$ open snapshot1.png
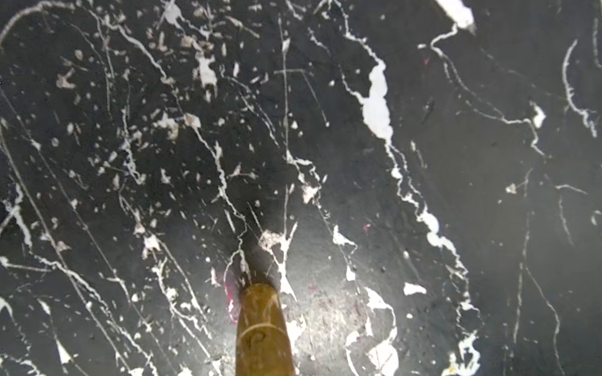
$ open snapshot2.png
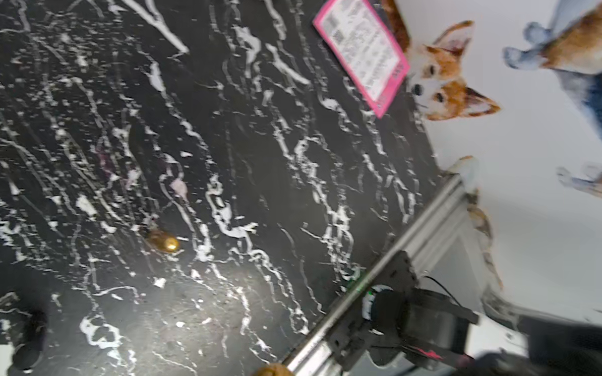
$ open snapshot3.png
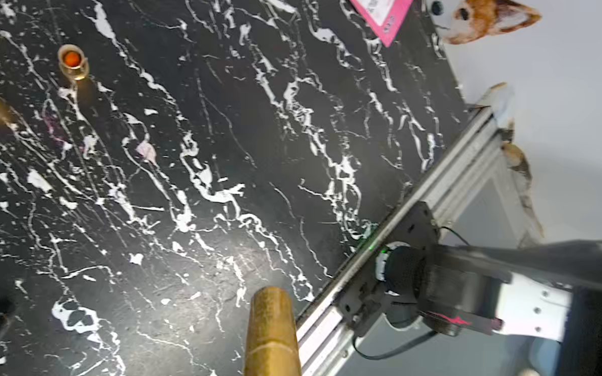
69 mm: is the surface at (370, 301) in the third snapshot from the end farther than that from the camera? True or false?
true
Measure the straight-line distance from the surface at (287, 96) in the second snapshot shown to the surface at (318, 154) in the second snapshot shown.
approx. 85 mm
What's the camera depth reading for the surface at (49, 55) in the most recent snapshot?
approx. 279 mm
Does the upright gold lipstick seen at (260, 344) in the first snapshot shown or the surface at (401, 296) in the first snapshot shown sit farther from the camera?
the surface at (401, 296) in the first snapshot shown
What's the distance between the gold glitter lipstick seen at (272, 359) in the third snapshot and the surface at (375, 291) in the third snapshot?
approx. 374 mm
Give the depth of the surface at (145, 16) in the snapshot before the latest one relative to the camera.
approx. 351 mm
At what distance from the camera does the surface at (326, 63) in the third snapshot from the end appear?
approx. 135 mm
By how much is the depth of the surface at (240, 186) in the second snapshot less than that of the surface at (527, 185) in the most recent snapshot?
213 mm
